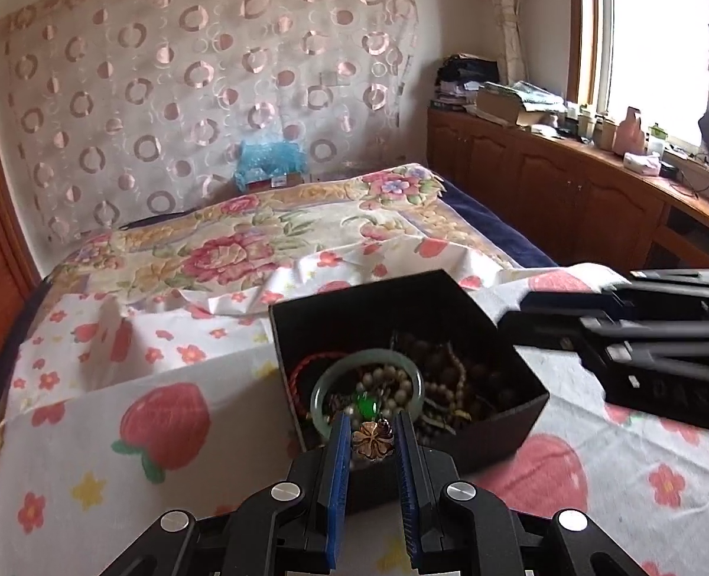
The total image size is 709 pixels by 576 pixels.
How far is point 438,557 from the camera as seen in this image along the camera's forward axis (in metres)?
0.060

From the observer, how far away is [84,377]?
0.546 m

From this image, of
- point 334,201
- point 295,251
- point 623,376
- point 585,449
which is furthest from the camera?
point 334,201

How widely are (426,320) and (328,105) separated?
1.875m

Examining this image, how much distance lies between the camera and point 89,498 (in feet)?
0.537

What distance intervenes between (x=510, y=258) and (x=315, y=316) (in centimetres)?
81.1

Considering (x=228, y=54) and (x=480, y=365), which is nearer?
(x=480, y=365)

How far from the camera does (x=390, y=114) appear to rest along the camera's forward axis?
6.340 feet

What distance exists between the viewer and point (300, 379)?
0.235 m

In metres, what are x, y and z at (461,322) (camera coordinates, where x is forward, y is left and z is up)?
(0.235, -0.071, -0.023)

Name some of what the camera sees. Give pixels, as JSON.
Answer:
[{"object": "bright window", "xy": [669, 30]}]

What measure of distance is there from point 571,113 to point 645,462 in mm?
1796

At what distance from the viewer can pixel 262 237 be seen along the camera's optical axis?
3.476 feet

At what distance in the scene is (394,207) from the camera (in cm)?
119.4

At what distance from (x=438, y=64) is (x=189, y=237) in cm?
175.0

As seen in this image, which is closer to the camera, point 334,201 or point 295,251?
point 295,251

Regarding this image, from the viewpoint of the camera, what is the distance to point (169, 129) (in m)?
1.565

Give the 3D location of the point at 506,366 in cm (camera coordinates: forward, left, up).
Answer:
(19.3, -8.7, -4.4)
